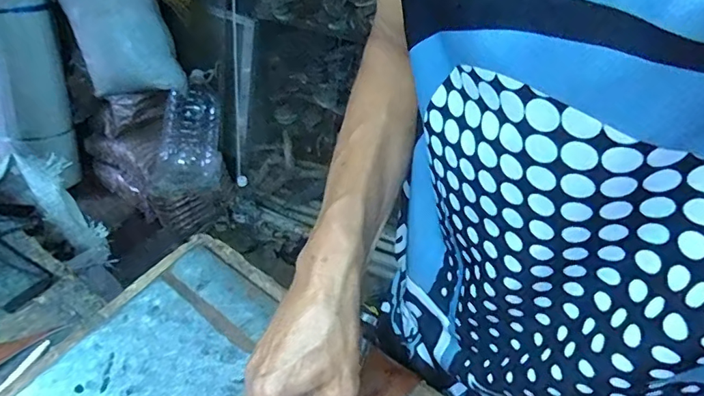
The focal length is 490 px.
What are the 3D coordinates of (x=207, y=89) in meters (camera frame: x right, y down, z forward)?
(-0.526, -0.398, 1.732)

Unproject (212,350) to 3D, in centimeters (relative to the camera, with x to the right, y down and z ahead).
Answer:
(-12.4, 13.3, 43.9)

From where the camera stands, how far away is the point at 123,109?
1746mm

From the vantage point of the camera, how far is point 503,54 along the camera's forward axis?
197 millimetres

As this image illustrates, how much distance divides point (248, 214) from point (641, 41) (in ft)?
5.553

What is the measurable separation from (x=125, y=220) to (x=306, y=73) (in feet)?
2.866

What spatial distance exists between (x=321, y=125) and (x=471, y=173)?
5.279 feet

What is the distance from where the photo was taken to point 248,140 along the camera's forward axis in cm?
189.0

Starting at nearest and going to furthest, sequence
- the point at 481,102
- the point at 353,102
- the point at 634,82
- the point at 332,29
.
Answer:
1. the point at 634,82
2. the point at 481,102
3. the point at 353,102
4. the point at 332,29

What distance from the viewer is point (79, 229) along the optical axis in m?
0.916

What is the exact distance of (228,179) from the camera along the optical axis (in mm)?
1805

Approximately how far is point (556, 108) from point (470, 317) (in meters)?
0.181

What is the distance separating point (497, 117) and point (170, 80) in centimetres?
177.0

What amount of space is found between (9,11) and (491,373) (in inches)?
76.46

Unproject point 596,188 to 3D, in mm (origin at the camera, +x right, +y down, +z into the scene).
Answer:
(96, -5, 202)

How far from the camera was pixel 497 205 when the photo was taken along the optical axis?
0.249 metres

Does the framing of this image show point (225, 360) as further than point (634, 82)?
Yes

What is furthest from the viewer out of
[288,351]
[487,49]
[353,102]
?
[353,102]

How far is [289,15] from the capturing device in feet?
5.091

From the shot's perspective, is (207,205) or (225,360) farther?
(207,205)

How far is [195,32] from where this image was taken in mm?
1762

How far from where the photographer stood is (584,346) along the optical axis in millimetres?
252

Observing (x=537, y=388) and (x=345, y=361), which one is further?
(x=345, y=361)
